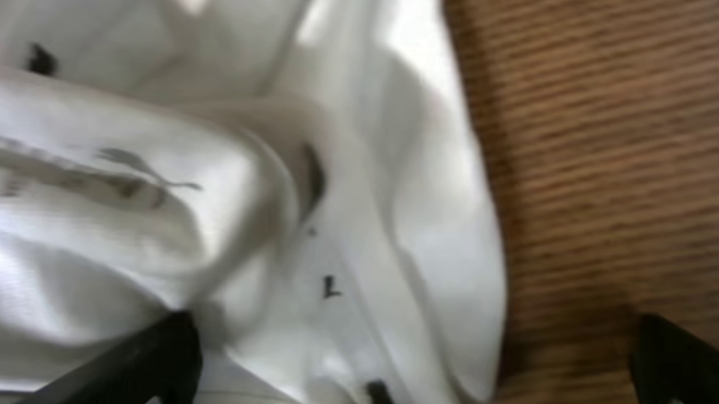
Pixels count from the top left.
Euclidean distance, fingertips → the white fabric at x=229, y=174? -> 47mm
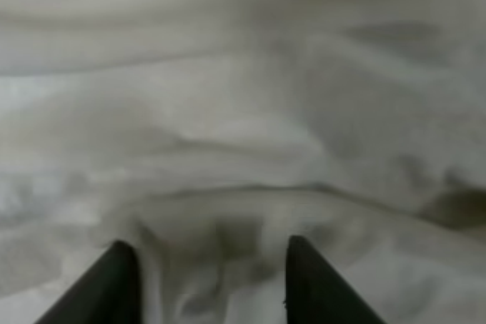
Euclidean distance, fingertips → the white fabric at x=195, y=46? -> 45mm
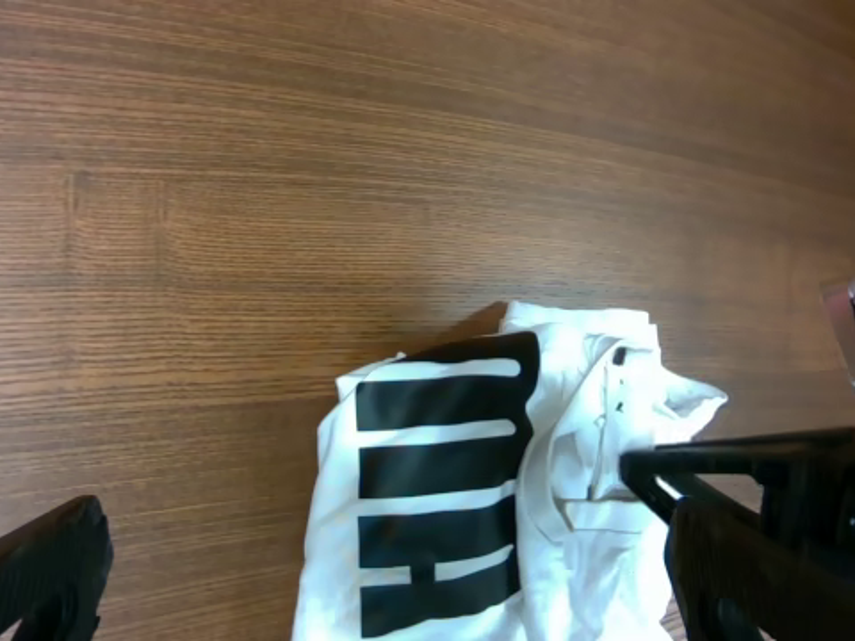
Euclidean distance, fingertips → the white fabric at x=608, y=408? -> 190mm
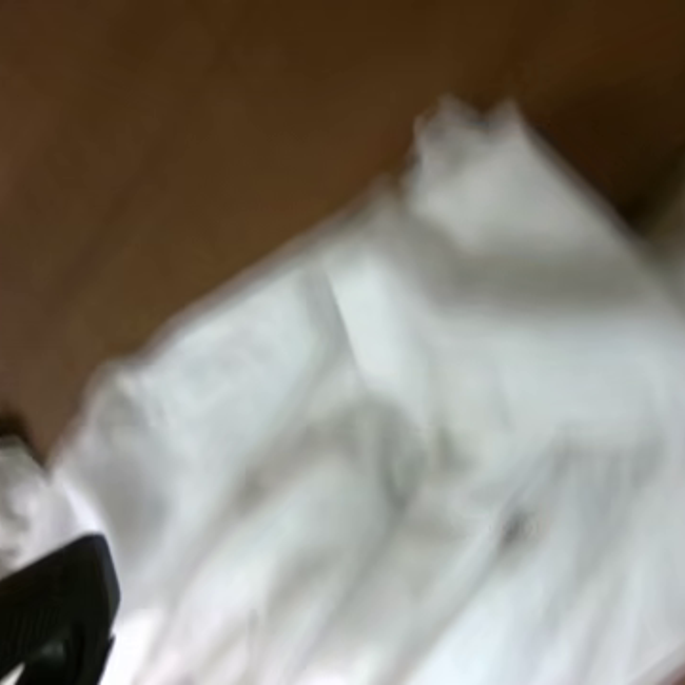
Euclidean distance, fingertips → the white fabric at x=421, y=457? -> 122mm
